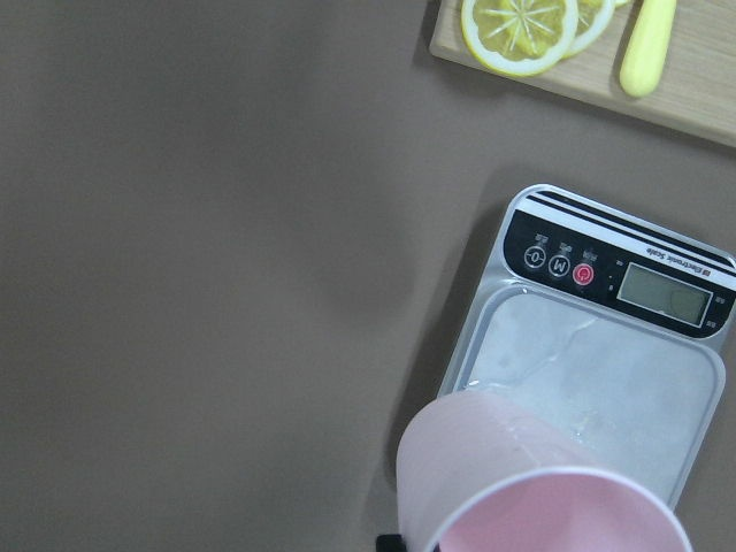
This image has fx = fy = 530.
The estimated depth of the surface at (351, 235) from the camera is 298 mm.
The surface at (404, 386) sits 311 mm from the camera.
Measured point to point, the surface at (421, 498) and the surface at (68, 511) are 242 mm apart.
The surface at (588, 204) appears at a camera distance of 287 mm.
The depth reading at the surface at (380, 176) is 296 mm.
